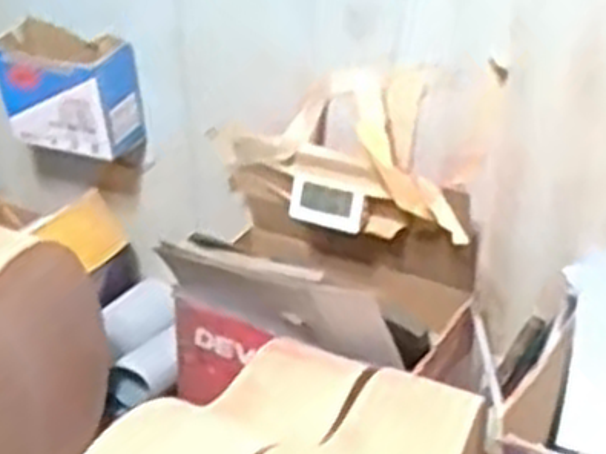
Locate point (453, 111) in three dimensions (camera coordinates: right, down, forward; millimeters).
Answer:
(101, -78, 782)

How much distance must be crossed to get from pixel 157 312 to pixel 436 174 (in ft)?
1.051

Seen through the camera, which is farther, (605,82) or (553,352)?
(553,352)

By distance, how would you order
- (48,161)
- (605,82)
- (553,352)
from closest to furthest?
1. (605,82)
2. (553,352)
3. (48,161)

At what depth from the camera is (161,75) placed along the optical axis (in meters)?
0.913

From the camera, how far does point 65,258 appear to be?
78.5cm

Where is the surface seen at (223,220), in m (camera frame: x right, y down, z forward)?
(-0.065, -0.006, 0.922)

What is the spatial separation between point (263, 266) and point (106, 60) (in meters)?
0.232

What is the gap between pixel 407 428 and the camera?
67.5 cm

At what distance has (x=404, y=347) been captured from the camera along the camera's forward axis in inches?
30.26

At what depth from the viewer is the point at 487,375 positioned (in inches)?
32.84

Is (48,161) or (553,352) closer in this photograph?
(553,352)

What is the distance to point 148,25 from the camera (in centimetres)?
88.3

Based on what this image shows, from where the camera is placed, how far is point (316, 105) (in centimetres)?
81.4

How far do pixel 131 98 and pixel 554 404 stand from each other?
395 millimetres

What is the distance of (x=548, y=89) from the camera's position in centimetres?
74.6

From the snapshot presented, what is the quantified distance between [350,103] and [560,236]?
0.172 meters

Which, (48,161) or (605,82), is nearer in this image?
(605,82)

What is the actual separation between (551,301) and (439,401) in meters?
0.163

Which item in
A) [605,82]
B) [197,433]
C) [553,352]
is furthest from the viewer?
[553,352]

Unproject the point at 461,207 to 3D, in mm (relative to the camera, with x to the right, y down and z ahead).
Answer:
(106, -13, 778)

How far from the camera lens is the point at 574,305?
0.797 metres

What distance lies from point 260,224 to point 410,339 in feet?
0.642
